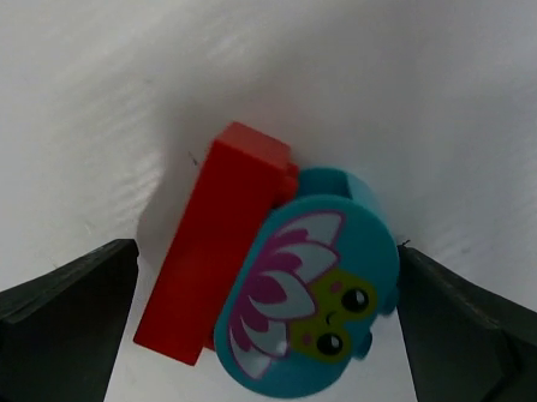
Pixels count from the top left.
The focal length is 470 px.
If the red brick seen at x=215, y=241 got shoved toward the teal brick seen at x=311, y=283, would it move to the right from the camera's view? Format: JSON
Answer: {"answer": "yes"}
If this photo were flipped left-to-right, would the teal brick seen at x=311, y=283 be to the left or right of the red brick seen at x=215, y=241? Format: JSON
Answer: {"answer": "left"}
